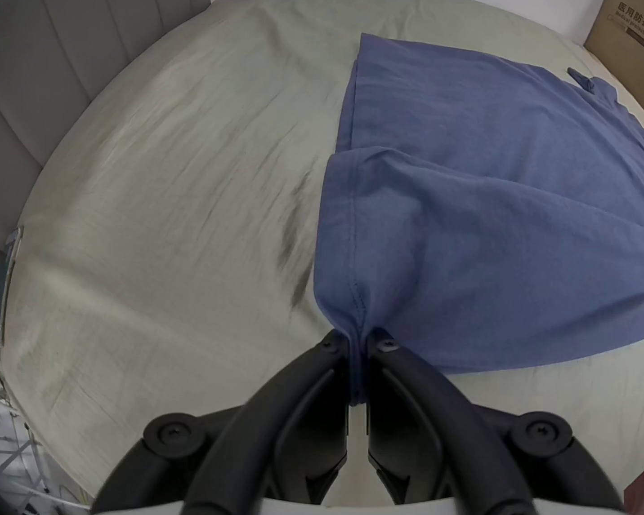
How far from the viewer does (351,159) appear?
0.541ft

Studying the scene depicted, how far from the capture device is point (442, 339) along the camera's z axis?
0.126 m

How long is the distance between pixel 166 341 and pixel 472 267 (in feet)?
0.621

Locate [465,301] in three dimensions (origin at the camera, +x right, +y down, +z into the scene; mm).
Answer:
(79, 27, 128)

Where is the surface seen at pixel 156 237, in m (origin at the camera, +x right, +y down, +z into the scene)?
(-0.121, -0.011, 0.164)

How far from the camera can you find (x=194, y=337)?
0.446ft

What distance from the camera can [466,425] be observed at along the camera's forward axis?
0.158ft

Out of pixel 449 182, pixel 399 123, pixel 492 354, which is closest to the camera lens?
pixel 492 354

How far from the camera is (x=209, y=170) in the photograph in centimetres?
18.1

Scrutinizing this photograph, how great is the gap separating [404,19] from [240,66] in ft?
1.003

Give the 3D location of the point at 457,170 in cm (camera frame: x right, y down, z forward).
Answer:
(9.7, -6.1, 15.9)

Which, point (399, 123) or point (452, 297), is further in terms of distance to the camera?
point (399, 123)

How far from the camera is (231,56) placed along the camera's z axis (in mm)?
262

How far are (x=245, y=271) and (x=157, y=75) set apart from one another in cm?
37.8

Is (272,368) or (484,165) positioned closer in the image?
(272,368)

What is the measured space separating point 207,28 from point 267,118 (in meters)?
0.430

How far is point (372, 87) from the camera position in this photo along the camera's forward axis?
20.0 centimetres

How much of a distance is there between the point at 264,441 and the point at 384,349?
51 mm

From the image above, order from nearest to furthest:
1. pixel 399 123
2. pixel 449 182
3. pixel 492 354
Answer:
pixel 492 354 → pixel 449 182 → pixel 399 123

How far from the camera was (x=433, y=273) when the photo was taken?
0.136 metres

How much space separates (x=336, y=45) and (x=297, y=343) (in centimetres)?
33.7

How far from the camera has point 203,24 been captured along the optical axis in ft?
1.228

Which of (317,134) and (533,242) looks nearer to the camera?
(533,242)
